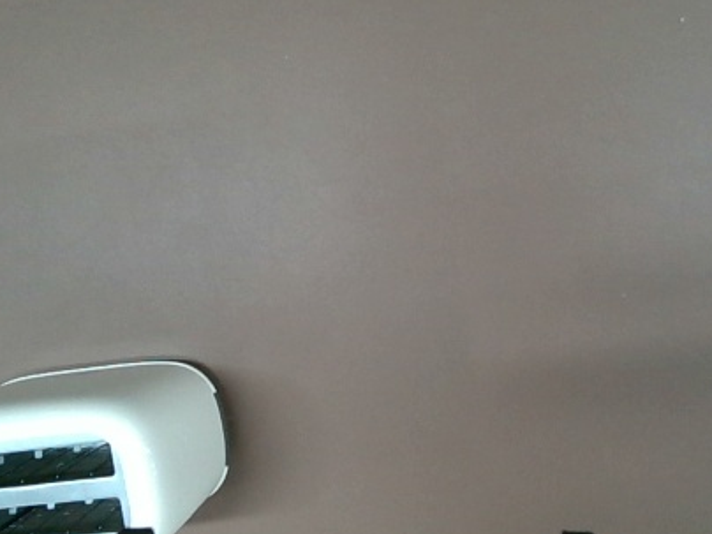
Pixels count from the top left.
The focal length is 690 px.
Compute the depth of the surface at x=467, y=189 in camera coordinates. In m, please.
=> 0.610 m
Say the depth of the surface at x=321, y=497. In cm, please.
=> 63.3 cm
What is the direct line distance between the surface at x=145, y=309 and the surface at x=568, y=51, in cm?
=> 44.5 cm
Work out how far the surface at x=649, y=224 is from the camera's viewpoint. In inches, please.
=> 23.4 in
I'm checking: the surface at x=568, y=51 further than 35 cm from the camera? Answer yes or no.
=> yes
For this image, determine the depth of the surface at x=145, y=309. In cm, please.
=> 64.5 cm
